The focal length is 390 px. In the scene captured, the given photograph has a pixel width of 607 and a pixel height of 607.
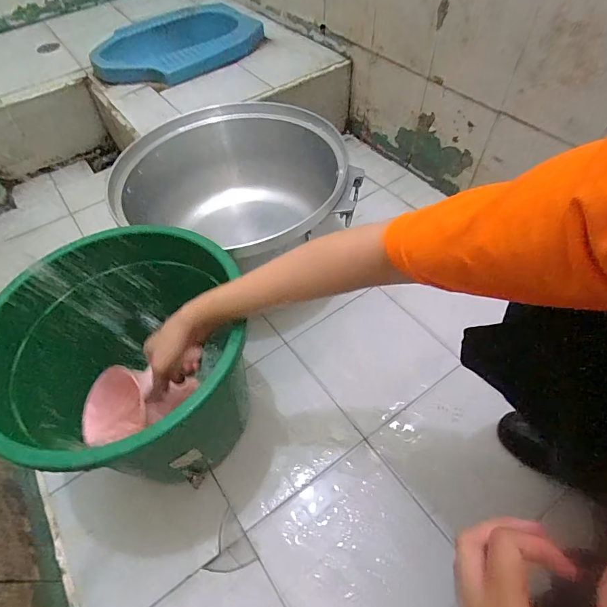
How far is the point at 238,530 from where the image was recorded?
1.992 feet

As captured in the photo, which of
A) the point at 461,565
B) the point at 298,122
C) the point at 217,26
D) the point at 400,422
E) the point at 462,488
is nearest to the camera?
the point at 461,565

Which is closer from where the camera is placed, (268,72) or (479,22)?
(479,22)

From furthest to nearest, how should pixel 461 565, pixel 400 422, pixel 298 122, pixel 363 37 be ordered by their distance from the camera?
pixel 363 37
pixel 298 122
pixel 400 422
pixel 461 565

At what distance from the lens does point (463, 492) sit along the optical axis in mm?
616

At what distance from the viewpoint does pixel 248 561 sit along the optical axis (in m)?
0.58

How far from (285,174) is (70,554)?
0.88m

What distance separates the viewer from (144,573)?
0.58 m

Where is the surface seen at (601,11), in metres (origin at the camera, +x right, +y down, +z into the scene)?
(0.447, -0.438, 0.600)

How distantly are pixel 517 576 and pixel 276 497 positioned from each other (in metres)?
0.48

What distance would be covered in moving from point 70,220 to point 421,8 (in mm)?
1008

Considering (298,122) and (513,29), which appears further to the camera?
(298,122)

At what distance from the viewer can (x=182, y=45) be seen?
1.09 m

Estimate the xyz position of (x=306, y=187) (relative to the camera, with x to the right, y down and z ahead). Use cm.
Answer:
(0.6, -28.8, 96.5)

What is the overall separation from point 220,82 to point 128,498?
107.6 centimetres

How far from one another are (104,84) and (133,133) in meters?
0.28

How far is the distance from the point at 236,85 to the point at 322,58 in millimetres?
263

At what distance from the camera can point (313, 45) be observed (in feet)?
3.75

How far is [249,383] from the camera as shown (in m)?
0.76

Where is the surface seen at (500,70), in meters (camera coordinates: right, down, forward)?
(0.402, -0.476, 0.807)

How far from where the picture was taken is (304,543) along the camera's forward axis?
596mm

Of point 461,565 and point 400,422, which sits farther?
point 400,422

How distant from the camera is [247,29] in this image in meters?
1.18
